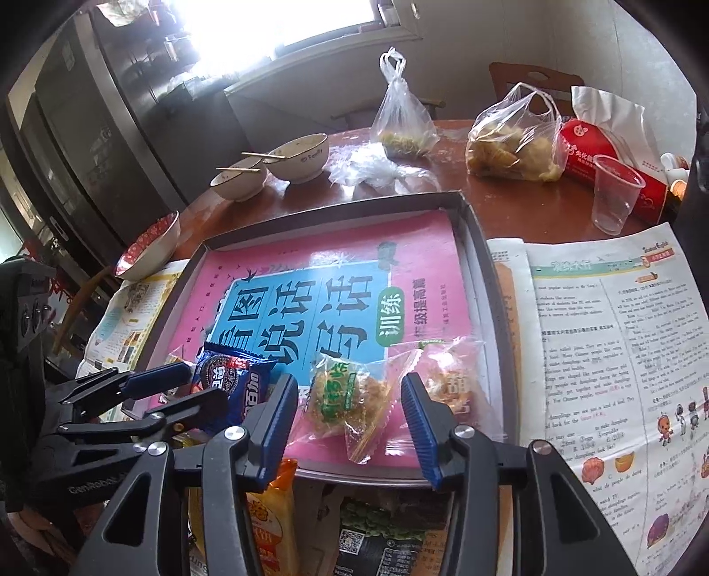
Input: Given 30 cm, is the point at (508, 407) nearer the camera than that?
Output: Yes.
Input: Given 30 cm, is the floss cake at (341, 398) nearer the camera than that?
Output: Yes.
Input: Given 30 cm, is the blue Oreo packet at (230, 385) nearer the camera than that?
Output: Yes.
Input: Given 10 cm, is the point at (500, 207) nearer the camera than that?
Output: No.
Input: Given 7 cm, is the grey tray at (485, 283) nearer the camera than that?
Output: No.
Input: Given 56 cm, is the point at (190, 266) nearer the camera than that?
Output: Yes.
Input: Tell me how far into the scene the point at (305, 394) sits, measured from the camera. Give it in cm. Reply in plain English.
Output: From where the picture was taken, the point at (305, 394) is about 17.6 cm away.
